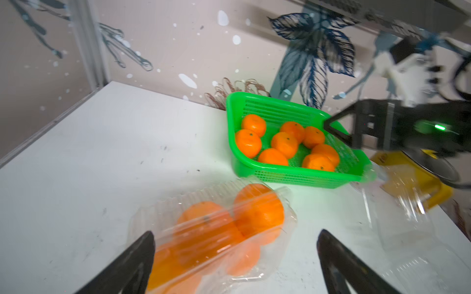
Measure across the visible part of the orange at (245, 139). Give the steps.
True size ≈ 7.2 cm
Edges: (237, 131), (258, 152)
Apparent size = √((258 - 237)² + (152 - 131)²) = 30 px
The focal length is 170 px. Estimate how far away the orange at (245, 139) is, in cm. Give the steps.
Distance from the camera = focal length × true size / apparent size = 170 × 7.2 / 30 = 40.8 cm
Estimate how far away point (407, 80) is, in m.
0.229
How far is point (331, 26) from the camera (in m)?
0.460
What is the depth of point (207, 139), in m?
0.460
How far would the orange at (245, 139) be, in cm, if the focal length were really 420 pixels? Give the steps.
Distance from the camera = focal length × true size / apparent size = 420 × 7.2 / 30 = 100.8 cm
